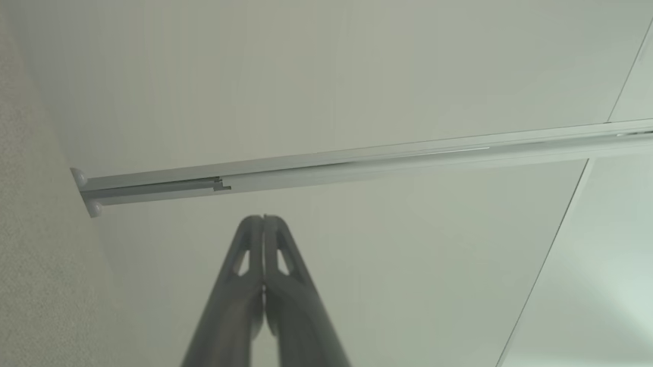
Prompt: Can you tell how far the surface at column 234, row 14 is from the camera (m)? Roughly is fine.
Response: Approximately 0.55 m.

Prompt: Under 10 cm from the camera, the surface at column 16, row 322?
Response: No.

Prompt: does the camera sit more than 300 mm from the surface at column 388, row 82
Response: Yes.

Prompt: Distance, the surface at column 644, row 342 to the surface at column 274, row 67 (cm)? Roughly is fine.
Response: Approximately 147 cm.

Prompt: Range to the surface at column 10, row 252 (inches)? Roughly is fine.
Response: Approximately 8 in.

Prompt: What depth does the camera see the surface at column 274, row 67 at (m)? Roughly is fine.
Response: Approximately 0.61 m.

